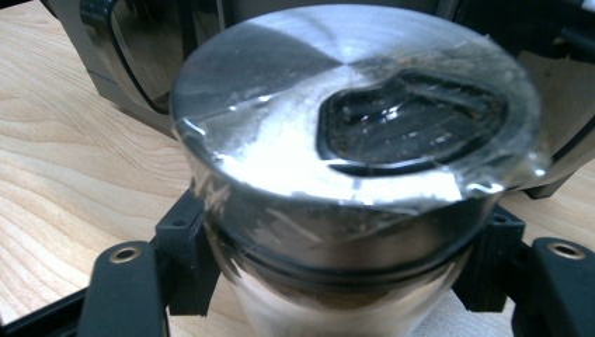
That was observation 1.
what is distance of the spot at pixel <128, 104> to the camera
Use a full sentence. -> From the viewpoint of this photo, the spot at pixel <128, 104> is 0.194m away.
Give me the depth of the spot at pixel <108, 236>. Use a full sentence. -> The range from the camera to the spot at pixel <108, 236> is 0.136m.
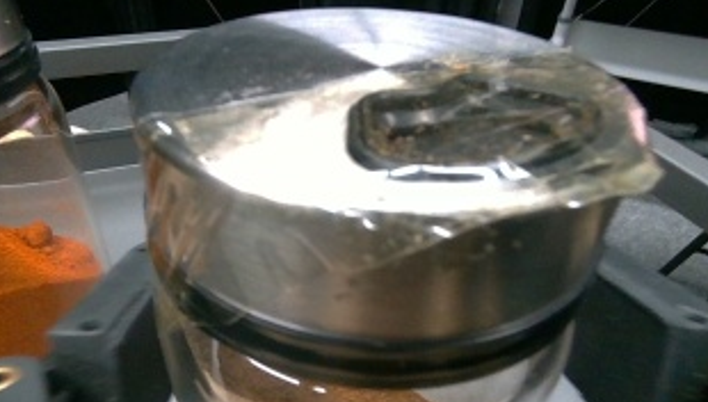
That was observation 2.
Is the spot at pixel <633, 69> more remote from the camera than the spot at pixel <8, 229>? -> yes
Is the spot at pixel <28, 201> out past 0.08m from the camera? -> yes
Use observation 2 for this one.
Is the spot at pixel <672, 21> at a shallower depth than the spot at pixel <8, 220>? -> no
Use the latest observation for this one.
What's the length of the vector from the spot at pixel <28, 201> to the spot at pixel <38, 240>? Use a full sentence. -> As the crow flies, the spot at pixel <28, 201> to the spot at pixel <38, 240> is 0.011m.
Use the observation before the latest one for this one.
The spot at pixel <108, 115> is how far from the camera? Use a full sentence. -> Relative to the camera, the spot at pixel <108, 115> sits at a depth of 0.199m.
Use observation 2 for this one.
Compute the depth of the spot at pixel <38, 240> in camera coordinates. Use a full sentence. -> Looking through the camera, the spot at pixel <38, 240> is about 0.134m away.
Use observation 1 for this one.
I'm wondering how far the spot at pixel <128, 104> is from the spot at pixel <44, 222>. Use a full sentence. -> A straight line from the spot at pixel <44, 222> to the spot at pixel <128, 104> would be 0.085m long.
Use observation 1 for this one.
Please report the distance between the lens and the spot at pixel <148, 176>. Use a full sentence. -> The spot at pixel <148, 176> sits 0.162m from the camera.
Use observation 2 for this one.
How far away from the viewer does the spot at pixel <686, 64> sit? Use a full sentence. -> The distance between the lens and the spot at pixel <686, 64> is 2.115m.
